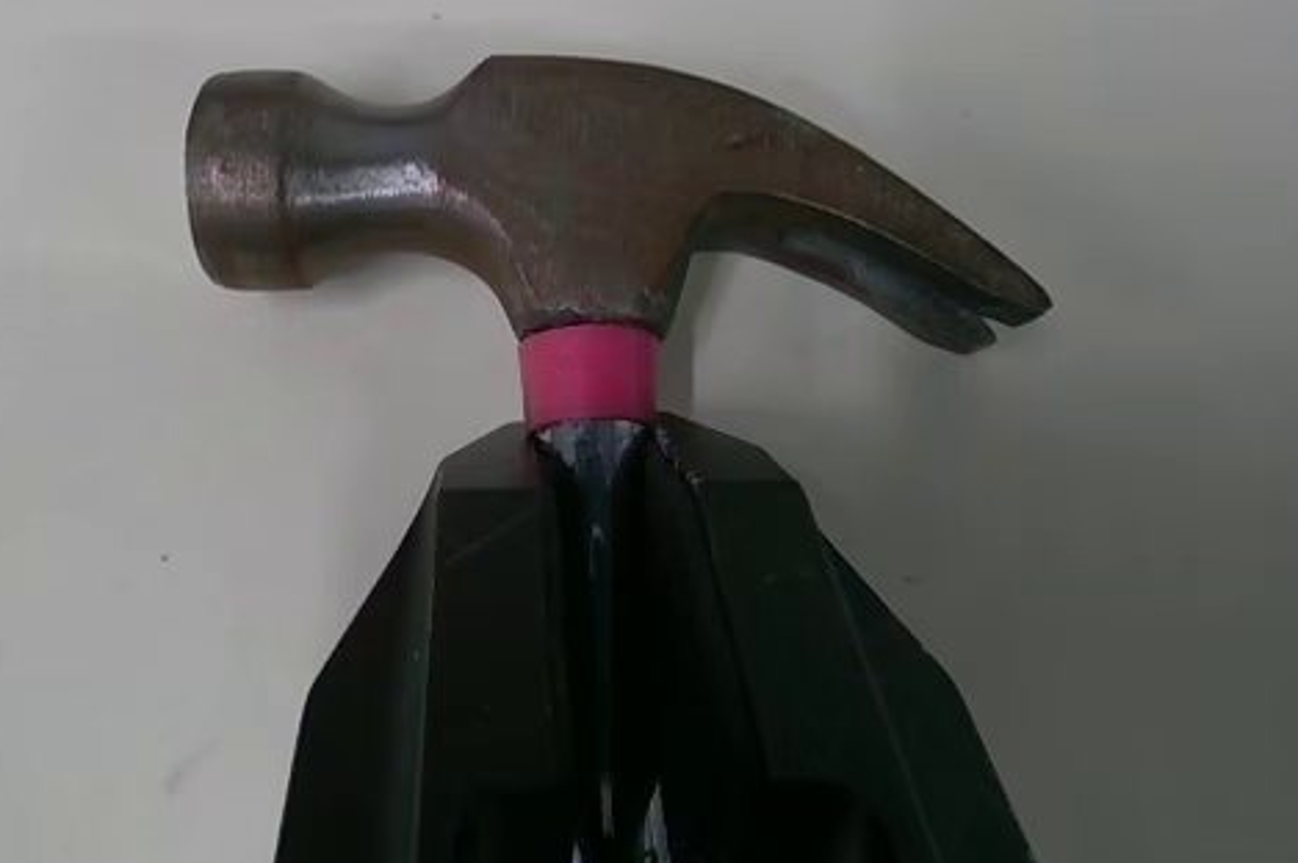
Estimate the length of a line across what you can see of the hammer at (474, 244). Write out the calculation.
True span ≈ 6.6 cm
Endpoints: (201, 261), (950, 215)
Apparent span = √((950 − 201)² + (261 − 215)²) = 750 px
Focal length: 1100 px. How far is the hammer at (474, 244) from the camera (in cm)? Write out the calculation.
Depth = focal length × true span / apparent span = 1100 × 6.6 / 750 = 9.7 cm
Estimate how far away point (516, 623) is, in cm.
6.6
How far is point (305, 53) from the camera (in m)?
0.110
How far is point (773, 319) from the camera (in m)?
0.102
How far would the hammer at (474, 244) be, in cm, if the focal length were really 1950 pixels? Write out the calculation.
Depth = focal length × true span / apparent span = 1950 × 6.6 / 750 = 17.2 cm
